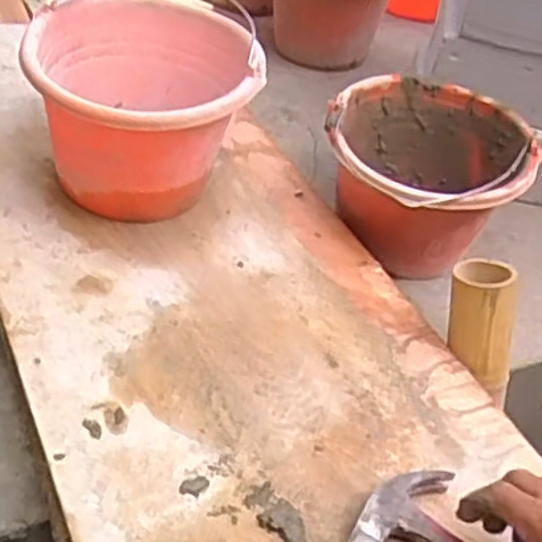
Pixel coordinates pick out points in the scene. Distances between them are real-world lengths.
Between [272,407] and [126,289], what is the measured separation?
17.5 cm

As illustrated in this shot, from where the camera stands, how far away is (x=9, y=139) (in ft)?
2.688

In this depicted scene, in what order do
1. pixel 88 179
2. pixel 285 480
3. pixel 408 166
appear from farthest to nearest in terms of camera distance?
1. pixel 408 166
2. pixel 88 179
3. pixel 285 480

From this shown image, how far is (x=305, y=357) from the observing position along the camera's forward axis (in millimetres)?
671

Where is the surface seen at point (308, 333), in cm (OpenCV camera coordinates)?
(3.3, 5.6, 69.2)

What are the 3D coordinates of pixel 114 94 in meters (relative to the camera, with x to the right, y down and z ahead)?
(-0.175, -0.198, 0.823)

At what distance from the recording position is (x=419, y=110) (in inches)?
37.36

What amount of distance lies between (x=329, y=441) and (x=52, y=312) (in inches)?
10.23

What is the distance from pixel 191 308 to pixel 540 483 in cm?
31.7

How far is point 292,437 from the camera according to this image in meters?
0.606

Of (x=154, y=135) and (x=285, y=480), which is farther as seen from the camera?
(x=154, y=135)

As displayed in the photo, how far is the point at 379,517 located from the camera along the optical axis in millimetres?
547

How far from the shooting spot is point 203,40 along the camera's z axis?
0.834 m

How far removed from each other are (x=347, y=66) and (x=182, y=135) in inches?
26.99

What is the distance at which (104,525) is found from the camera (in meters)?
0.520

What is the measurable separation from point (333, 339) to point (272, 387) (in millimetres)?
87

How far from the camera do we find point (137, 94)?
2.770 feet

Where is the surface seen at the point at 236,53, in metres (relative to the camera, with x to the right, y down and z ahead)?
(-0.037, -0.235, 0.800)

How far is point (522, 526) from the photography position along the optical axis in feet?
1.617

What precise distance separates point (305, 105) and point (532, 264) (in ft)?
1.374

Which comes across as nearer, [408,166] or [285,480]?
[285,480]

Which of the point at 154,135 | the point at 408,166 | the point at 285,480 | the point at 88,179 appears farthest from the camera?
the point at 408,166
